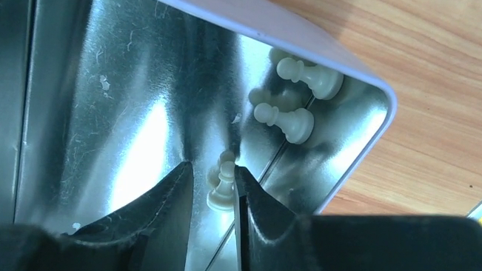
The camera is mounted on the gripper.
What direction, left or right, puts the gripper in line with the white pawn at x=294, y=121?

Right

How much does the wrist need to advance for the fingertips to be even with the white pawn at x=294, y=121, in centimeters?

0.9 centimeters

